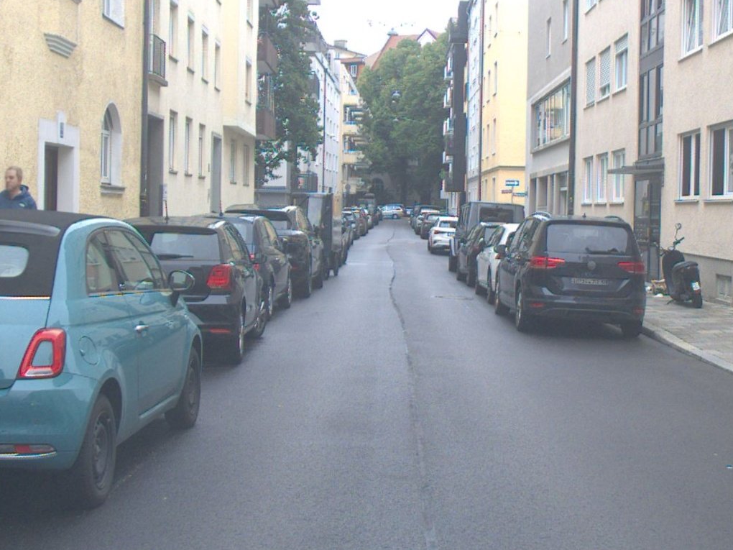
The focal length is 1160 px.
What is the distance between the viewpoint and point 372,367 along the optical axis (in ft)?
38.6

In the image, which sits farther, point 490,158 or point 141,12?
point 490,158

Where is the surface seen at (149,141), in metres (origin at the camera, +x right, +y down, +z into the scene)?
(-5.42, -3.17, 29.07)

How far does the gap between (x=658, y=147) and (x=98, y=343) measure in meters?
23.1

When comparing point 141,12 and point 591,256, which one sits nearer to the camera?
point 591,256

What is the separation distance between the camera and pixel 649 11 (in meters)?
26.3

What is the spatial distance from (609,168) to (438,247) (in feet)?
52.6

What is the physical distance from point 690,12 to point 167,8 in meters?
13.1

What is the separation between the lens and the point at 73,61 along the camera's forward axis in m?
20.6

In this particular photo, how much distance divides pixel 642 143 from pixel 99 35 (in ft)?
42.2

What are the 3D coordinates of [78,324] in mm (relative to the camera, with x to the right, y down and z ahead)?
(-1487, 241, 6078)

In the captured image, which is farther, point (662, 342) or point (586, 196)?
point (586, 196)

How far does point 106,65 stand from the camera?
23.1m

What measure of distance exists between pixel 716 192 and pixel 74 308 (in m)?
17.2

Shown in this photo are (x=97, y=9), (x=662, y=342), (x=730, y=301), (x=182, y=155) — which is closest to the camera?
(x=662, y=342)

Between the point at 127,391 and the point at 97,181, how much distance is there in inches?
654

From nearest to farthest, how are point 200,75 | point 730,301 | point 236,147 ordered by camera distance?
1. point 730,301
2. point 200,75
3. point 236,147

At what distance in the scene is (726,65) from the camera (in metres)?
20.2

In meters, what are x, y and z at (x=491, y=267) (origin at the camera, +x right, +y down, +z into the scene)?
(2.37, -0.13, 21.95)

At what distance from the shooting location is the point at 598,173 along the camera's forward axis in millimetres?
32861

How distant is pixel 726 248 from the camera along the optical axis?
2016cm

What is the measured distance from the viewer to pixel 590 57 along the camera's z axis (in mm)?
34257

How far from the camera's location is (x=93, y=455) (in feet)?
19.3
